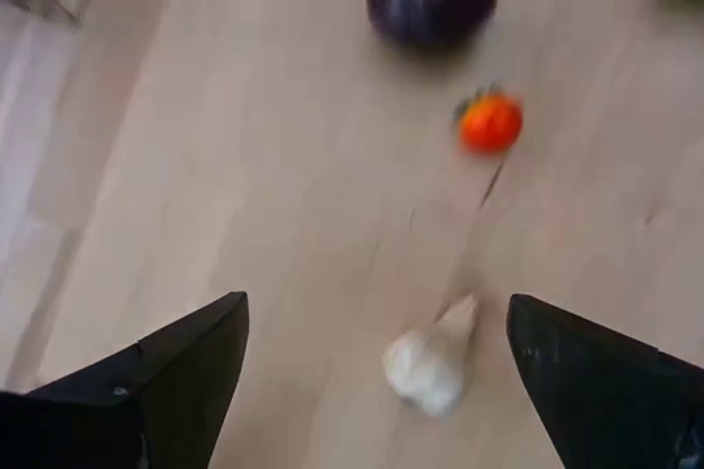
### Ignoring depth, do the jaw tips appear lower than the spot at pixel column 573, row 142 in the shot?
Yes.

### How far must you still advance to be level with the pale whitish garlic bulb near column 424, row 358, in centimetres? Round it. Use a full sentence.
In the pointing direction, the distance still to close between the jaws and the pale whitish garlic bulb near column 424, row 358 is 13 cm.

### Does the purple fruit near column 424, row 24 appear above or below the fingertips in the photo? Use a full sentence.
In the photo, the purple fruit near column 424, row 24 is above the fingertips.

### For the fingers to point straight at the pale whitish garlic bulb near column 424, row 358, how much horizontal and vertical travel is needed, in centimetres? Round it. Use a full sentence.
Before approaching the pale whitish garlic bulb near column 424, row 358, the arm must first move 5 cm right and 11 cm down.

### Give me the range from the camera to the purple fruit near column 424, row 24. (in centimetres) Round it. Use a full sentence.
The depth of the purple fruit near column 424, row 24 is 22 cm.

